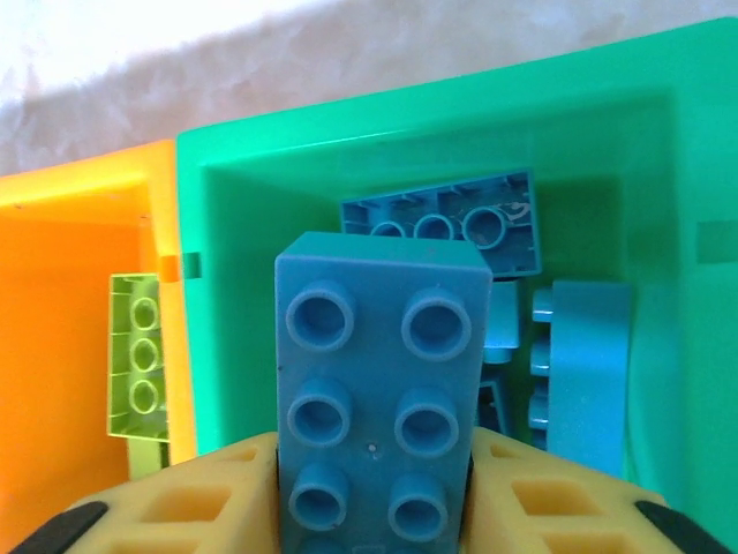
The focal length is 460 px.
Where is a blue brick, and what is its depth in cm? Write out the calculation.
Position in the image: (383, 316)
Endpoints: (278, 393), (476, 393)
Span in the image = 476 - 278 = 198 px
True span ~ 3.1 cm
Depth = focal length * true span / span in the image = 460 * 3.1 / 198 = 7.2 cm
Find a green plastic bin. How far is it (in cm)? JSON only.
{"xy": [624, 127], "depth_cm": 9.3}
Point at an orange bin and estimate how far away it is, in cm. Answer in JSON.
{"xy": [83, 241], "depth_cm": 20.7}
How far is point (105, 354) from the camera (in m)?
0.215
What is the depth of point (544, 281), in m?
0.152
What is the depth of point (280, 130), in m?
0.106
